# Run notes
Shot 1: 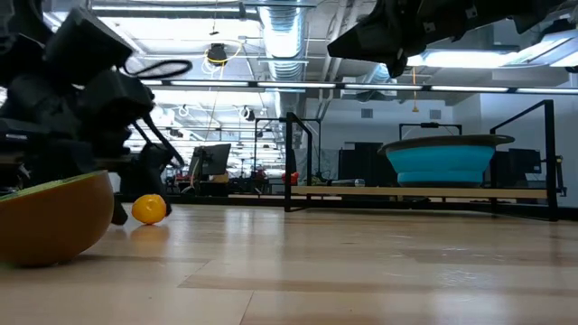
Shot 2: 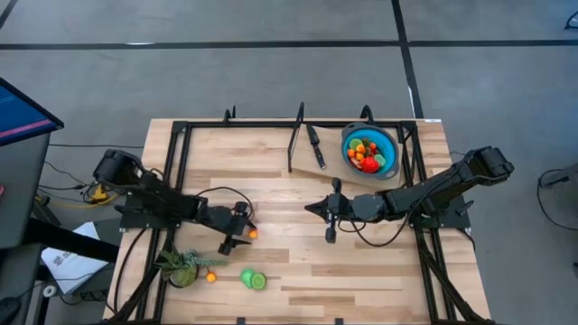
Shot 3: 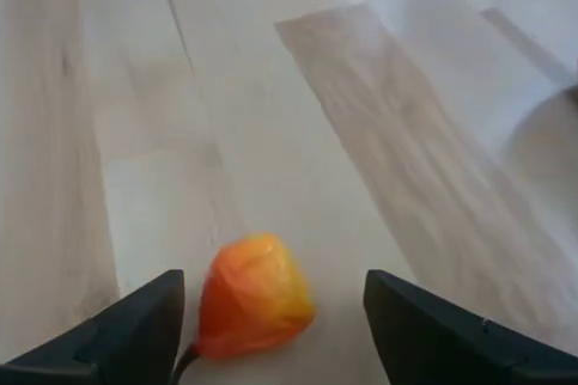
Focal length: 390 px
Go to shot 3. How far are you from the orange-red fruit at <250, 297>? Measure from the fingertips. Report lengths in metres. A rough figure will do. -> About 0.02 m straight-line.
